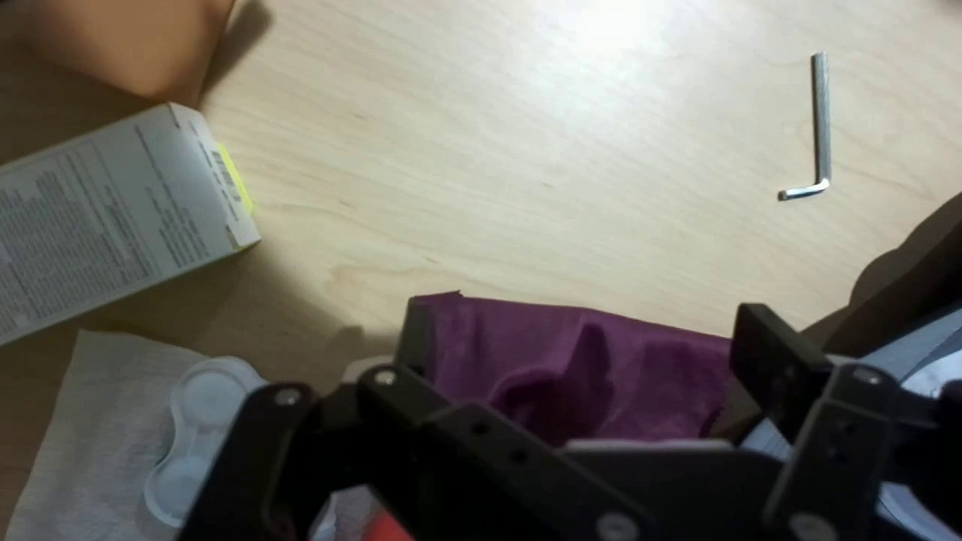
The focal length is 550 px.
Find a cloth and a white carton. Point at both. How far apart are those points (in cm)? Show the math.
Cloth: at (589, 373), depth ≈ 21.9 cm
White carton: at (125, 209), depth ≈ 17.5 cm
Gap across the image ≈ 16.7 cm
Depth gap = 21.9 − 17.5 = 4.4 cm
Straight-line distance = √(gap across the image² + depth gap²) = √(16.7² + 4.4²) = 17.3 cm
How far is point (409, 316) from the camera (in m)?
0.146
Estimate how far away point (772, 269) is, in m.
0.245
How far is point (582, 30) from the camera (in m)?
0.219
